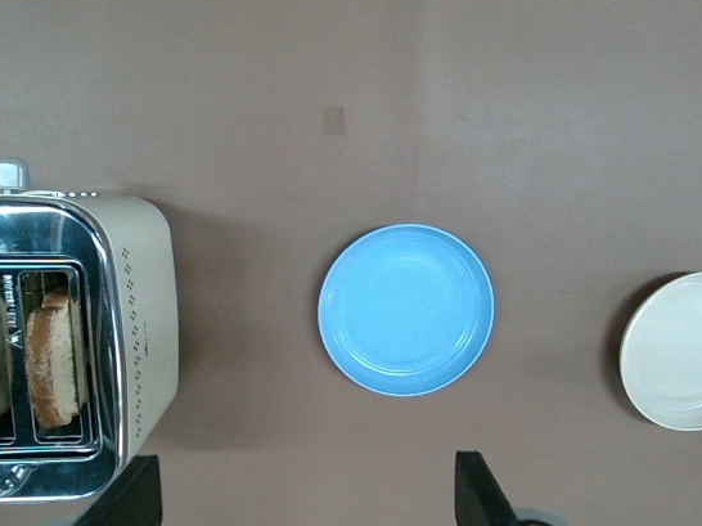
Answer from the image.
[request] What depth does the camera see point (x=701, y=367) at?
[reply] 60.4 cm.
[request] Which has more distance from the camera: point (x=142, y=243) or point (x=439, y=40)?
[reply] Point (x=439, y=40).
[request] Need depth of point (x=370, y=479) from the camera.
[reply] 61.1 cm.
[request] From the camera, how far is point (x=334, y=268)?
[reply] 54.7 cm.
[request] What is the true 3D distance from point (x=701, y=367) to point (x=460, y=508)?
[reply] 61.0 cm.
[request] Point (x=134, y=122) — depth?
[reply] 52.9 cm.
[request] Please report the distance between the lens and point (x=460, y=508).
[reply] 14.2 cm.
